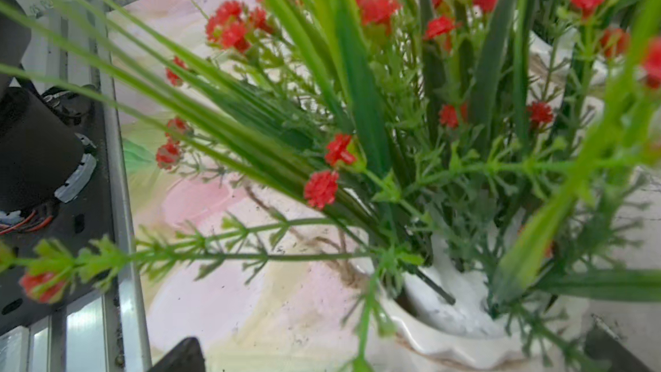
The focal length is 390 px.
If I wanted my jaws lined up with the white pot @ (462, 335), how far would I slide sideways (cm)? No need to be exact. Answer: right 2 centimeters
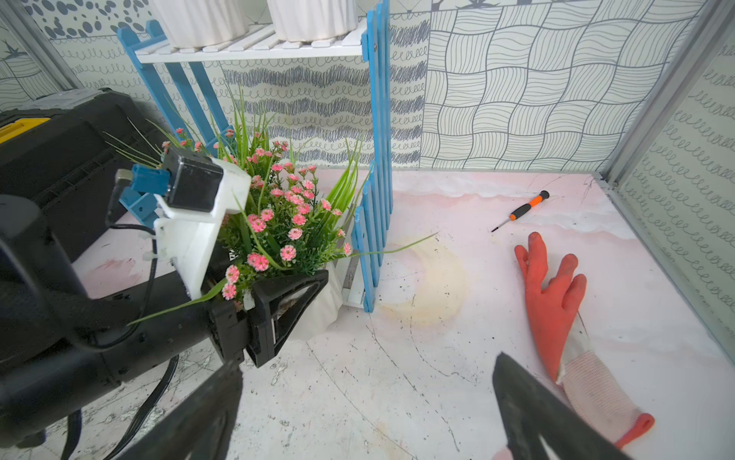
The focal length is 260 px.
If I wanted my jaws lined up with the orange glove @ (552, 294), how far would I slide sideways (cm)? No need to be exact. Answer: right 23 centimeters
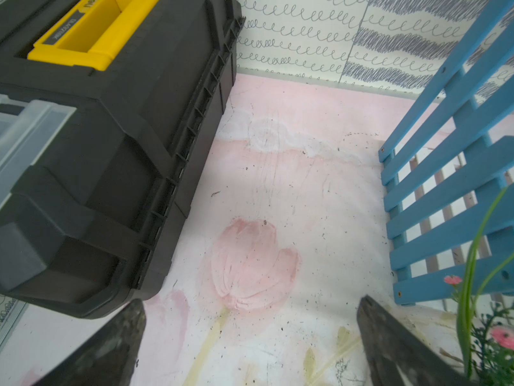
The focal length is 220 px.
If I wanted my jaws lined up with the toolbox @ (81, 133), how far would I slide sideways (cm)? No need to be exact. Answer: left 11 centimeters
